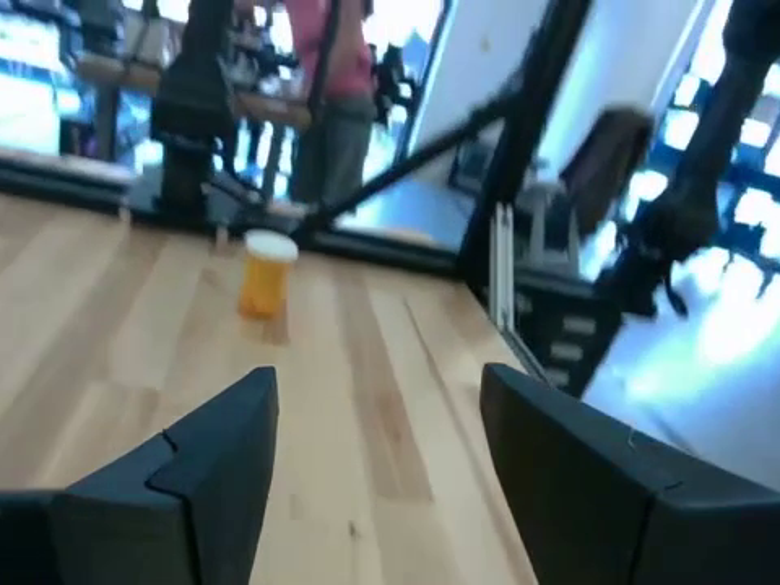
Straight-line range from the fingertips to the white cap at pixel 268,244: 35.3 cm.
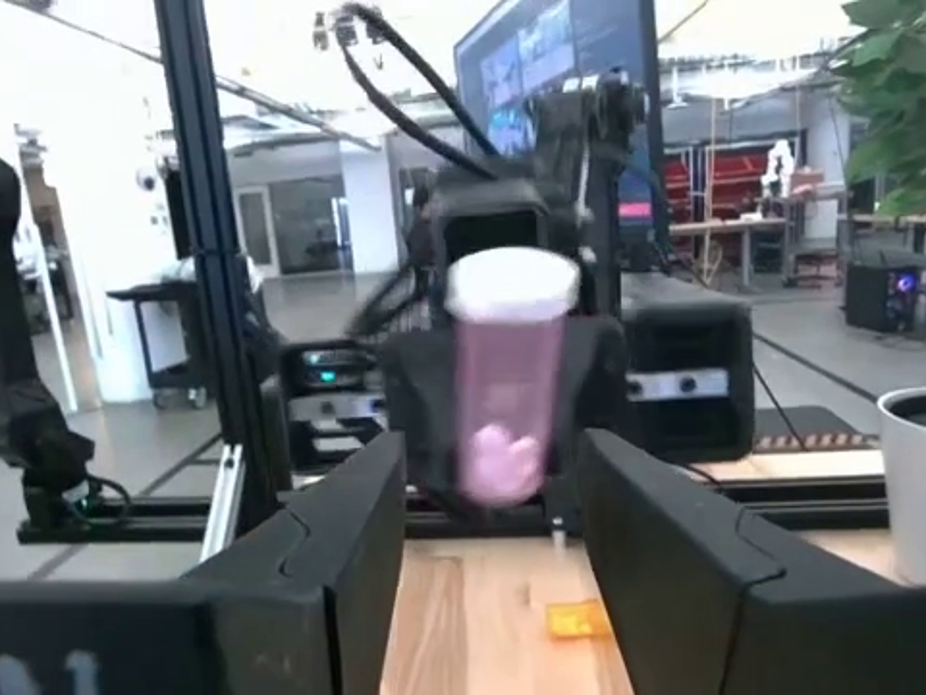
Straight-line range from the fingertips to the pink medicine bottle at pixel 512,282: 5.6 cm.
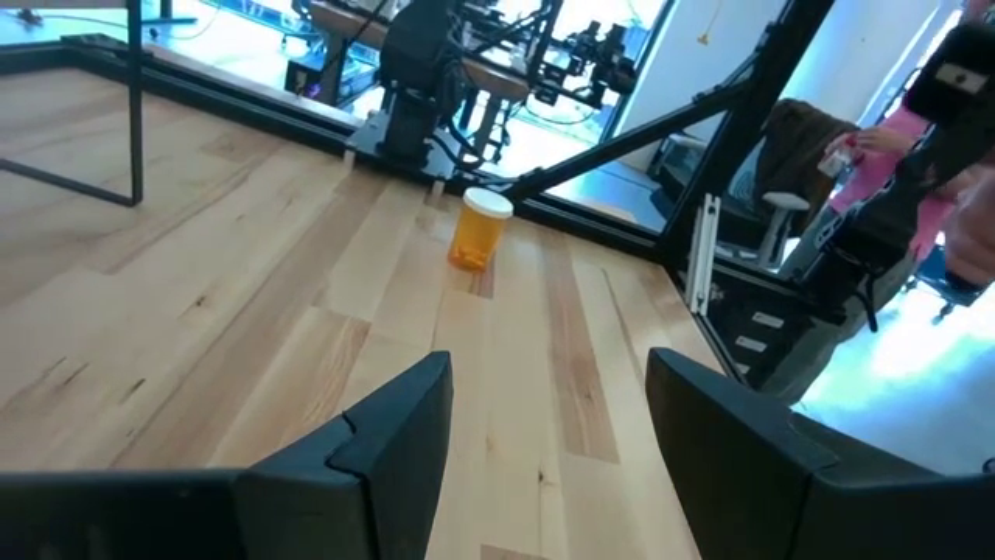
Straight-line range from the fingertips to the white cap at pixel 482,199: 34.9 cm.
